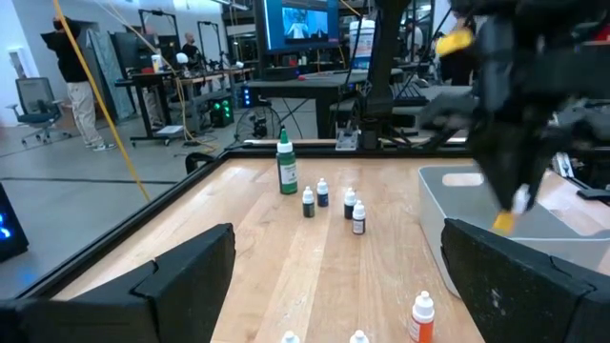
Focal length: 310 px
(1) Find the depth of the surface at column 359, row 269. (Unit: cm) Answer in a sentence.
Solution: From the lens, the surface at column 359, row 269 is about 37 centimetres away.
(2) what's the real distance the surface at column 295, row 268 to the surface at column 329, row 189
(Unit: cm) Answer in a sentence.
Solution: The distance of the surface at column 295, row 268 from the surface at column 329, row 189 is about 24 centimetres.
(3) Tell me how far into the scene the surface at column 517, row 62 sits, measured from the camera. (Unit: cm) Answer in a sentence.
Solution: In camera coordinates, the surface at column 517, row 62 has a depth of 30 centimetres.
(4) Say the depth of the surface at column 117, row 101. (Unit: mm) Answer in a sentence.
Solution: Along the camera's viewing axis, the surface at column 117, row 101 is 5190 millimetres out.
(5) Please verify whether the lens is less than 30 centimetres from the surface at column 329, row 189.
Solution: No
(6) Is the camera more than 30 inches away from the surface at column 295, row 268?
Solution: No
